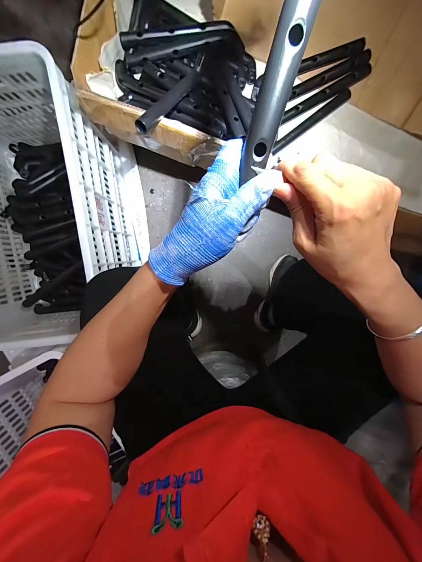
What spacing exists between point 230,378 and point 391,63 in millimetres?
833

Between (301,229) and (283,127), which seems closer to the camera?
(301,229)

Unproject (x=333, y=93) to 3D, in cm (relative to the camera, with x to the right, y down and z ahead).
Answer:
(27.9, -42.7, 50.6)

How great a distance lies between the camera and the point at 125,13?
0.460 metres

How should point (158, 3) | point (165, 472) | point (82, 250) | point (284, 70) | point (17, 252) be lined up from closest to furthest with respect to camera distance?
point (284, 70) < point (165, 472) < point (82, 250) < point (158, 3) < point (17, 252)

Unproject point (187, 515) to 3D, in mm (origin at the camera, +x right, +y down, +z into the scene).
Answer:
(-19, 190, 181)

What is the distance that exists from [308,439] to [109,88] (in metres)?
0.734

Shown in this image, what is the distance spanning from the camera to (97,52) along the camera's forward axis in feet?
1.443

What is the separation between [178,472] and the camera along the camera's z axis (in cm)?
21.8

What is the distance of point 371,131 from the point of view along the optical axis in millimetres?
550

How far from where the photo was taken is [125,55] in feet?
1.609

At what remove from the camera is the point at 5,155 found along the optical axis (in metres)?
0.676

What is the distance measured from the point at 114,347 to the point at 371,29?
2.660 ft

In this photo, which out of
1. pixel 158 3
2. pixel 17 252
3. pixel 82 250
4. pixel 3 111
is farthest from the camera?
pixel 17 252

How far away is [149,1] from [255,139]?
1.933 feet

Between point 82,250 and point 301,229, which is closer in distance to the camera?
point 301,229

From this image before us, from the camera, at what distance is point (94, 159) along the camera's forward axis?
0.523 m

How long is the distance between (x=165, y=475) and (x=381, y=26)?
90.5 cm

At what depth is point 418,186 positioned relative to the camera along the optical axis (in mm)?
586

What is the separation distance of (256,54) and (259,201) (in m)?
0.553

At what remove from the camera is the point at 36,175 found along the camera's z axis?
59.6cm

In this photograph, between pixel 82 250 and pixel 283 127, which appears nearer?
pixel 82 250

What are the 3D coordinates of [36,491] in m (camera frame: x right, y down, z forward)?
(-0.134, 0.161, 0.170)
